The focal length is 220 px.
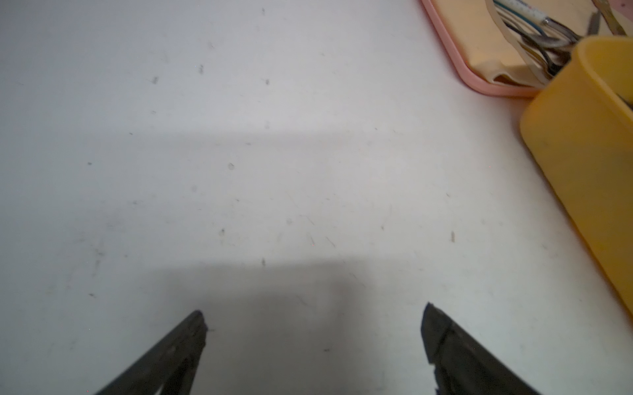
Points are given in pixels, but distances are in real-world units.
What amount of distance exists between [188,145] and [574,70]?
1.001 feet

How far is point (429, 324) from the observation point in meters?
0.091

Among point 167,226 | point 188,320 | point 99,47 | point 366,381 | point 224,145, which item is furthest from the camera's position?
point 99,47

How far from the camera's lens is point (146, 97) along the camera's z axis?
180 mm

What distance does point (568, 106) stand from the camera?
17.7 centimetres

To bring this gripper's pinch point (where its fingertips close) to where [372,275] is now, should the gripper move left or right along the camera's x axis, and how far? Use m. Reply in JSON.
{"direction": "right", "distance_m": 0.036}

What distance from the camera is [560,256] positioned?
16.2 cm

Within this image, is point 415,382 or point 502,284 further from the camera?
point 502,284

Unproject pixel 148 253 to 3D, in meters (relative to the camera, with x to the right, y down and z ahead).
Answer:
(-0.098, 0.033, 0.130)

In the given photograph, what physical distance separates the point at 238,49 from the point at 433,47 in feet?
0.739

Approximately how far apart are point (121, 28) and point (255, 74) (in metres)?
0.140

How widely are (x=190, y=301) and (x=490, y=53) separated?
0.361m

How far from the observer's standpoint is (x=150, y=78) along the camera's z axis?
190mm

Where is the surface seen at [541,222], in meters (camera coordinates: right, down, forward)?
(0.178, 0.021, 0.174)

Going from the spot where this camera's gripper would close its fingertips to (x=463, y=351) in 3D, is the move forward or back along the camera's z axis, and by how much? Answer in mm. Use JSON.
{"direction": "back", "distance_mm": 24}

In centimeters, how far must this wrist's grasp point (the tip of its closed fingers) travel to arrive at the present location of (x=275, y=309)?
4.0

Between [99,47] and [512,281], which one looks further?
[99,47]

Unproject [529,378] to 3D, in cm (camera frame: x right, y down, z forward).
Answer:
(12.3, 9.9, 12.6)

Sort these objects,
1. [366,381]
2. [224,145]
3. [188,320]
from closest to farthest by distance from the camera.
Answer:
[188,320] → [366,381] → [224,145]

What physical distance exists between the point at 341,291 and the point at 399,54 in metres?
0.248

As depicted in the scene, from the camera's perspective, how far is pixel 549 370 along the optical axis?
0.130 m

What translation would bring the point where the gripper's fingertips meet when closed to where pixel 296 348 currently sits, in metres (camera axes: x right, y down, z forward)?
(-0.010, 0.028, 0.024)

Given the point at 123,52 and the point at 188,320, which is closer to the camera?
the point at 188,320

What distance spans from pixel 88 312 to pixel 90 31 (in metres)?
0.241

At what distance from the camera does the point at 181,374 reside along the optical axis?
3.17 inches

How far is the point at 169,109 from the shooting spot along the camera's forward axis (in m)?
0.178

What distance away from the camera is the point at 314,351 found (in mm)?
120
